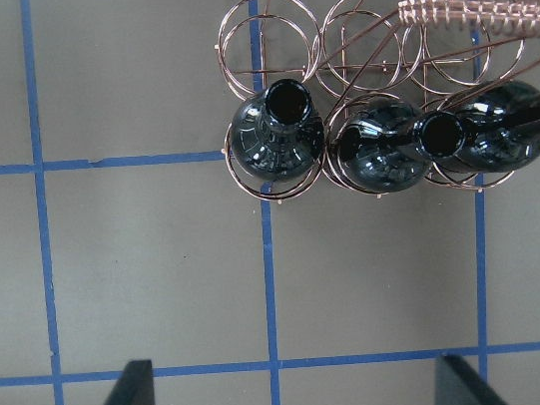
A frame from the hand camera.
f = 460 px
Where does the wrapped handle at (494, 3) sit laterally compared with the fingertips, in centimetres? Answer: Right: 8.1cm.
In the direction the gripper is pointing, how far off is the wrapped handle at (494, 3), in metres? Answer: 0.031m.
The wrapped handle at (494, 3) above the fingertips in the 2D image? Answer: Yes.
